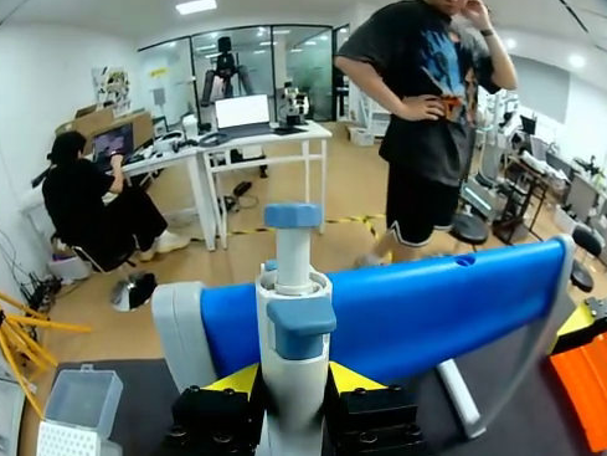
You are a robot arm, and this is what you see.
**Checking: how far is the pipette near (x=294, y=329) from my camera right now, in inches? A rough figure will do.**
approx. 3 in

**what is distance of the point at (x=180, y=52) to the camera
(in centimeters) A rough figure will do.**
approx. 405 cm

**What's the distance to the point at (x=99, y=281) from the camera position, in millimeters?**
approx. 1533 mm

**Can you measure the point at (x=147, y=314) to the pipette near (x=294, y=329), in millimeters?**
approx. 1627 mm

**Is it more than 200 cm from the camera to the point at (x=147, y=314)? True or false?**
false

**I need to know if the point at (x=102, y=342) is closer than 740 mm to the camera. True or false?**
false

